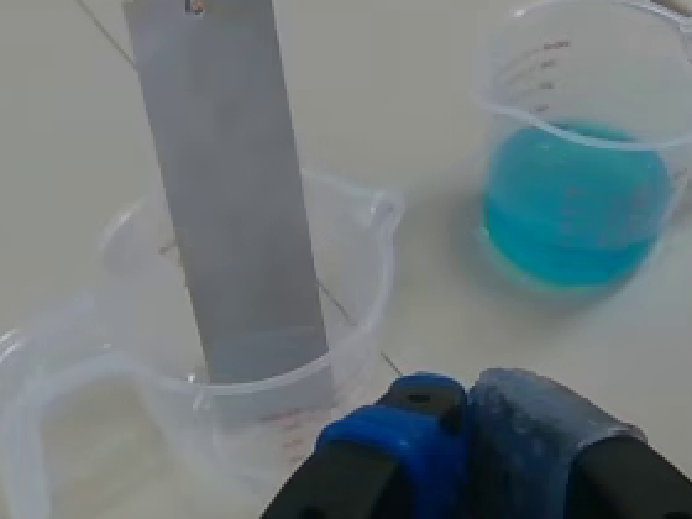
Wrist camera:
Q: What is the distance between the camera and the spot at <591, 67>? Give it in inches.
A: 16.3in
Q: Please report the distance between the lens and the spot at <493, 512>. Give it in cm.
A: 11.9cm
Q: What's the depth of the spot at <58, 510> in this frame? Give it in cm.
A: 33.1cm
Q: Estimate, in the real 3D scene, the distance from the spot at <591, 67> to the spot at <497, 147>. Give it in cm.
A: 6.9cm
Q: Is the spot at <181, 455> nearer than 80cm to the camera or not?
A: yep
